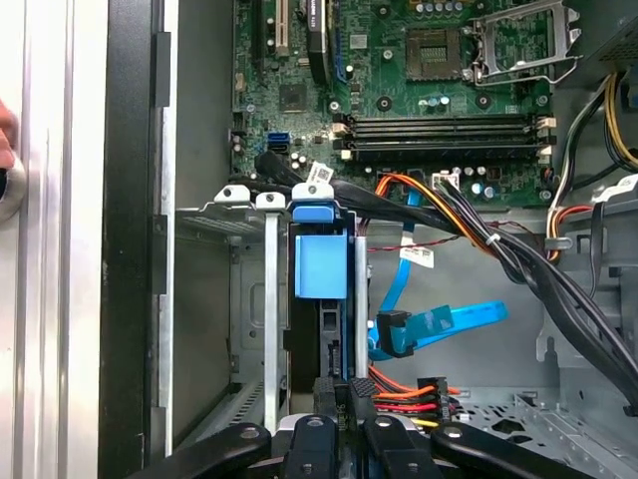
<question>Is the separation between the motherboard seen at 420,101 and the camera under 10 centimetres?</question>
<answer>no</answer>
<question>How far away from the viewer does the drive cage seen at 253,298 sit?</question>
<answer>Roughly 32.1 centimetres from the viewpoint.</answer>
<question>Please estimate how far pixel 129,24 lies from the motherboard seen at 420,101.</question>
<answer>~21.5 centimetres</answer>
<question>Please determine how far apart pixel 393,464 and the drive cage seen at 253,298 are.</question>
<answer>Approximately 24.3 centimetres.</answer>
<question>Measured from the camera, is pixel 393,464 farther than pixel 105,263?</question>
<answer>no</answer>
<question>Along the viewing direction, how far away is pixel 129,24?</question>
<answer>It's roughly 15.6 centimetres from the lens.</answer>
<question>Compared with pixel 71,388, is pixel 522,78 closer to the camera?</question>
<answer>yes</answer>
